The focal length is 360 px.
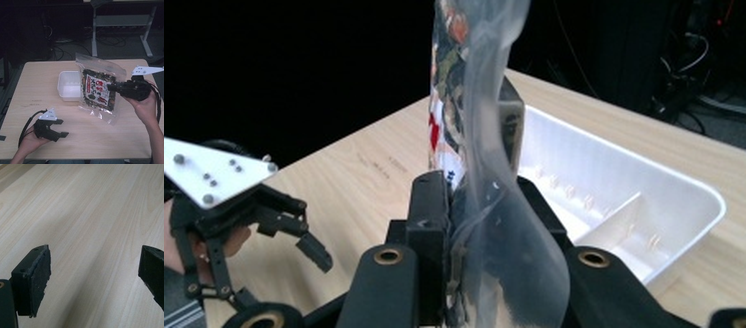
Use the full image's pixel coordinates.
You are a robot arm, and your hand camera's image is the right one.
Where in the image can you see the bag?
[478, 174]

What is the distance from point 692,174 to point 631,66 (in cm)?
107.7

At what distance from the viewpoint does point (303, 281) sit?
38.5 cm

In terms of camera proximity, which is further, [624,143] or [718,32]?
[718,32]

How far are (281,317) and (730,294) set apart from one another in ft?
1.229

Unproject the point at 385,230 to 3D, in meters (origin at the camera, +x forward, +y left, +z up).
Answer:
(0.425, 0.085, -0.081)

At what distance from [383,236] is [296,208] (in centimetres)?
11.4

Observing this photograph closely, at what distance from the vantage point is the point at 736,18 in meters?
1.500

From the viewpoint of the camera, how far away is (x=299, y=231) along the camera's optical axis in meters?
0.328

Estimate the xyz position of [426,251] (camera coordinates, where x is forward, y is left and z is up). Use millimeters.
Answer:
(79, 6, -20)

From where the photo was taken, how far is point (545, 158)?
16.94 inches

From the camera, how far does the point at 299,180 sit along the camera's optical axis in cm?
53.2

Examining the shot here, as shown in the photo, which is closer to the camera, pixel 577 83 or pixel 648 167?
pixel 648 167

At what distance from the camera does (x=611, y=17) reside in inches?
51.89

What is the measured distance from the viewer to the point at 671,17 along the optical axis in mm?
1242

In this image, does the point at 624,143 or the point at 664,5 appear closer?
the point at 624,143

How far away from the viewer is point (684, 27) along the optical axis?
1437 mm

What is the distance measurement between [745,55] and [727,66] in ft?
0.244
